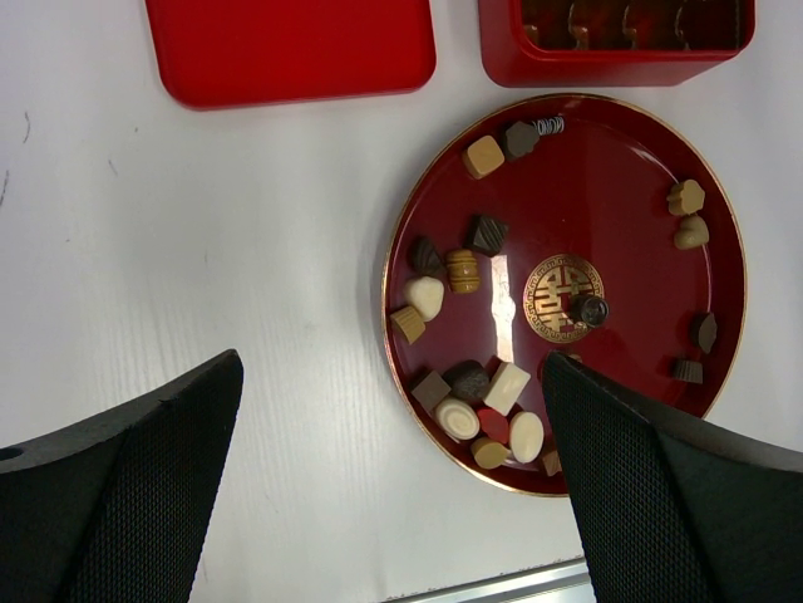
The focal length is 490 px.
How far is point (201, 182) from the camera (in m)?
0.33
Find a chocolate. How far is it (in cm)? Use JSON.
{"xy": [486, 233], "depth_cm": 36.0}
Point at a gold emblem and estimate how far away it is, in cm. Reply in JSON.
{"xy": [561, 277], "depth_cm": 38.6}
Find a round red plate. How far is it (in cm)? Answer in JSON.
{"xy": [584, 197], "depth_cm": 38.5}
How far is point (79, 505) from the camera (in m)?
0.07
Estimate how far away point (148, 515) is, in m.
0.09
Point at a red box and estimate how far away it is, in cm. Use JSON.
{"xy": [515, 62], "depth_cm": 33.2}
